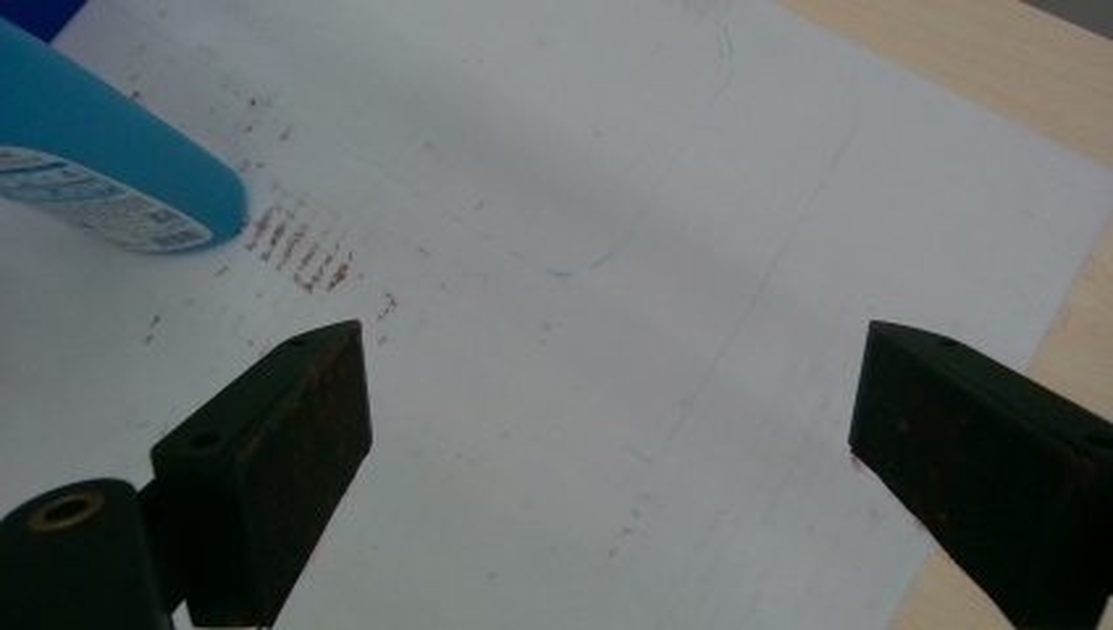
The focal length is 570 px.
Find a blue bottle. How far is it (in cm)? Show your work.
Pixel: (103, 166)
Opposite edges: (57, 217), (133, 103)
Span in pixels = sqrt((133 - 57)^2 + (217 - 103)^2) = 137 px
Physical span: about 6.3 cm
Distance = focal length * physical span / span in pixels = 570 * 6.3 / 137 = 26.2 cm
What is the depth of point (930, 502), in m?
0.08
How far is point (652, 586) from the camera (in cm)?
25.5
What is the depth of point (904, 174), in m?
0.29
